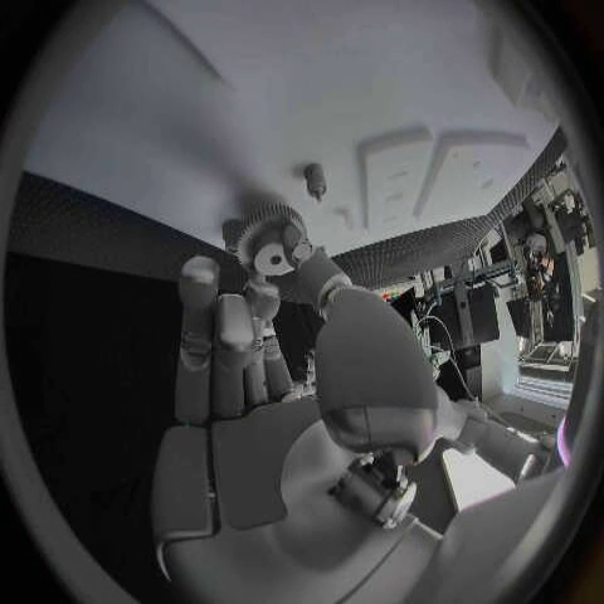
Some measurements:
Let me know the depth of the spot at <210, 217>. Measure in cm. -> 13.0
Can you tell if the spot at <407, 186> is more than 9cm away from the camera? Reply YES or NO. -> YES.
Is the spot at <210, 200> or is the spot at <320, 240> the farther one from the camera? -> spot at <320, 240>
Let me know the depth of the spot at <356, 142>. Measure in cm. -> 8.6
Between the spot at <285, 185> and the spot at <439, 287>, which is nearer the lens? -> spot at <285, 185>
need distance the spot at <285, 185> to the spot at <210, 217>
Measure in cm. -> 6.8
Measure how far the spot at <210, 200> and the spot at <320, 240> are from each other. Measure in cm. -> 13.7
